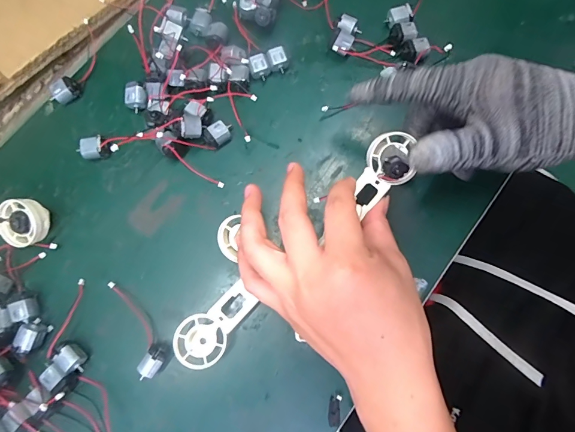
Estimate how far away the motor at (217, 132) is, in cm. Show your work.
Opposite edges: (206, 141), (229, 127)
Physical span ≈ 2.5 cm
Apparent span = √((229 − 206)² + (141 − 127)²) = 27 px
Focal length ≈ 350 px
Depth = focal length × physical span / apparent span = 350 × 2.5 / 27 = 32.4 cm
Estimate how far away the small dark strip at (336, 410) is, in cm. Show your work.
Opposite edges: (336, 394), (333, 427)
Physical span ≈ 2.7 cm
Apparent span = √((336 − 333)² + (427 − 394)²) = 33 px
Depth = focal length × physical span / apparent span = 350 × 2.7 / 33 = 28.6 cm
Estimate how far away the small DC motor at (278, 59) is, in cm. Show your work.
Opposite edges: (274, 47), (283, 73)
Physical span ≈ 2.7 cm
Apparent span = √((283 − 274)² + (73 − 47)²) = 28 px
Depth = focal length × physical span / apparent span = 350 × 2.7 / 28 = 33.8 cm
